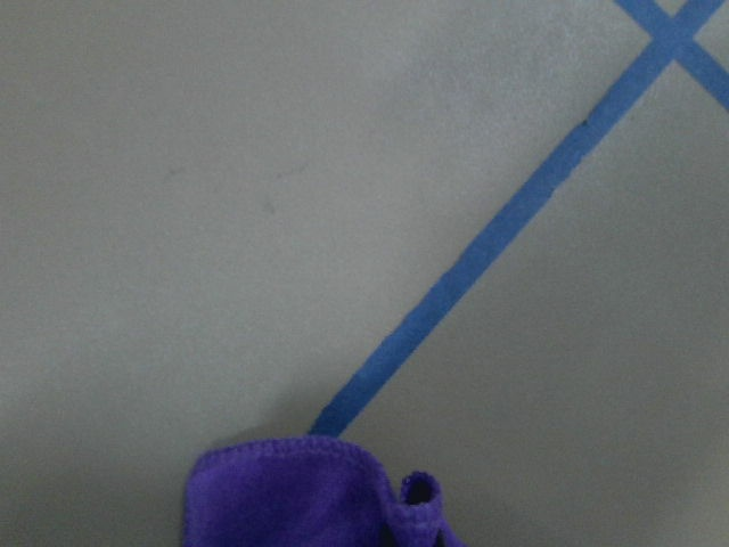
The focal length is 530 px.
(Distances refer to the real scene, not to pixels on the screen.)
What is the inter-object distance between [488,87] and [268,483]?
0.15 m

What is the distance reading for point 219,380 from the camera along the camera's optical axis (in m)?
0.17

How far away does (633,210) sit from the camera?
0.600 ft

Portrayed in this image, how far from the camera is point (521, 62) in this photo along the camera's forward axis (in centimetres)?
18.1

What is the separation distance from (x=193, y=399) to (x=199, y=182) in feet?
0.24

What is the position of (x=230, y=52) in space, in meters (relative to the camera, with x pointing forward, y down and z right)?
(0.176, -0.073, -0.045)

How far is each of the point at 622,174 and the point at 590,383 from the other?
73 millimetres

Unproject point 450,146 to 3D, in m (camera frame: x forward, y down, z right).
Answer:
(0.180, -0.043, 0.029)

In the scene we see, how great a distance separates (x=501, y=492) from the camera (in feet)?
0.59

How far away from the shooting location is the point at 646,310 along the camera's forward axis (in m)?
0.18

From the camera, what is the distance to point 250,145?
0.578 feet

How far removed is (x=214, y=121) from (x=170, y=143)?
1.6cm

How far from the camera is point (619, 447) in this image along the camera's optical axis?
182mm

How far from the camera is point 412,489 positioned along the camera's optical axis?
0.17m

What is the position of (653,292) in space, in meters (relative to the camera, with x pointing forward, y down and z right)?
(0.183, 0.007, 0.100)

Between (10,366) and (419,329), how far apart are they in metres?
0.14

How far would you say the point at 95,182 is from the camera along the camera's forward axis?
0.569 feet
